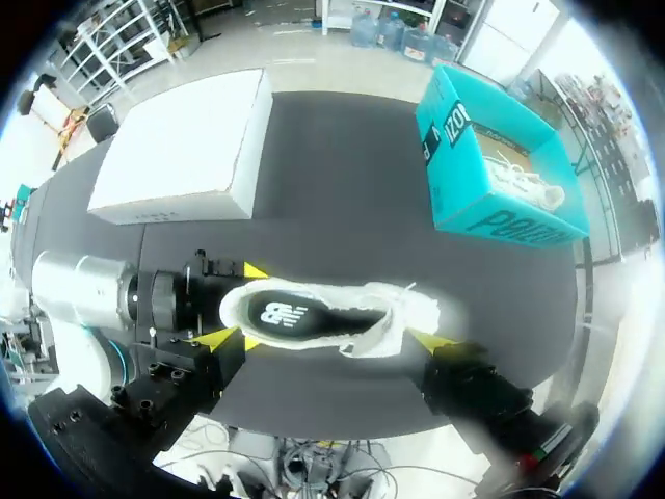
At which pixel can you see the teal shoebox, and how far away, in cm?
[499, 177], 28.3 cm

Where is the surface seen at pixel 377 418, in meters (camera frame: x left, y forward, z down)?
(-0.090, 0.290, 0.286)

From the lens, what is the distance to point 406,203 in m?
0.355

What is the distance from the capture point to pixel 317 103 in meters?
0.395

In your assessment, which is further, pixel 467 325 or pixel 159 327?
pixel 467 325

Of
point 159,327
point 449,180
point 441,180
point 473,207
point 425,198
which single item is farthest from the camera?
point 425,198

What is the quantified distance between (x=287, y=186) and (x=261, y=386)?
1.104ft

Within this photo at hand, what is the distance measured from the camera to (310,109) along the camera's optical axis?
1.283ft

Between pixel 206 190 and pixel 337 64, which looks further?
pixel 337 64

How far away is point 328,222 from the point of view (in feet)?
1.137

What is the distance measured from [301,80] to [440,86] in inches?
11.82

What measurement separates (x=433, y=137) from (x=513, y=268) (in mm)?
318

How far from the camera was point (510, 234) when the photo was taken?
30.4 centimetres

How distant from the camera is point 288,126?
1.253 ft

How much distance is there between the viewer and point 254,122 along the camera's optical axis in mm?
301

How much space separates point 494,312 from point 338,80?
0.595 m

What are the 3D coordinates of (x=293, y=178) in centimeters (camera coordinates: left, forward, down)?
(5.5, 36.0, -12.7)

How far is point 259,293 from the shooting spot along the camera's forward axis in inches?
11.03

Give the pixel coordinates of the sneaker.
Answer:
(323, 313)
